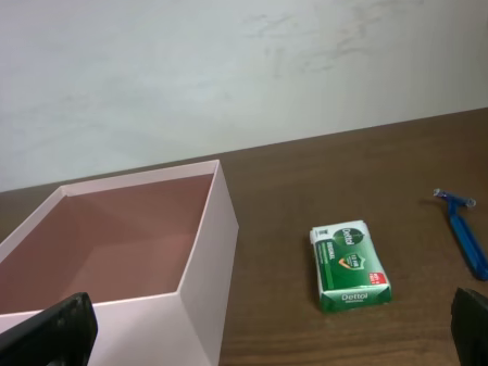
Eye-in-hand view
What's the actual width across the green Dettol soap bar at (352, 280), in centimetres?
5.2 centimetres.
